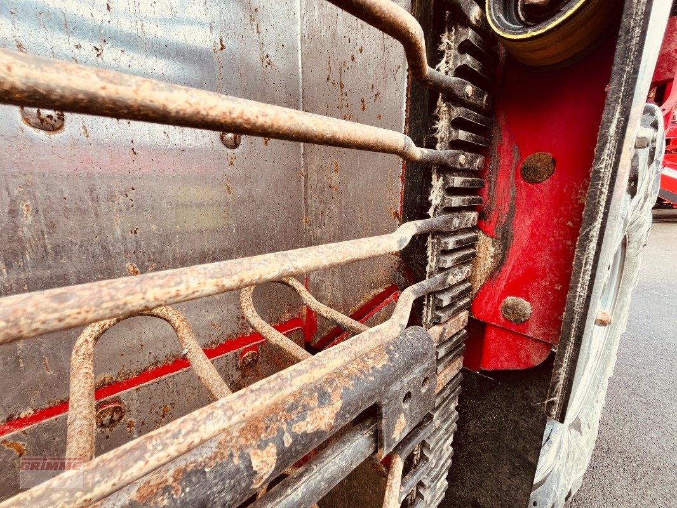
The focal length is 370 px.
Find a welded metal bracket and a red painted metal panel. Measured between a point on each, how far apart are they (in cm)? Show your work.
Welded metal bracket: at (407, 401), depth ≈ 36.9 cm
Red painted metal panel: at (536, 205), depth ≈ 47.5 cm
Offset in the image plane ≈ 28.2 cm
Depth offset = 47.5 - 36.9 = 10.6 cm
Distance = sqrt(offset in the image plane^2 + depth offset^2) = sqrt(28.2^2 + 10.6^2) = 30.1 cm
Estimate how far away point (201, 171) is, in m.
0.53
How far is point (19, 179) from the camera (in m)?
0.41
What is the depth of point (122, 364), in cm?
51.1
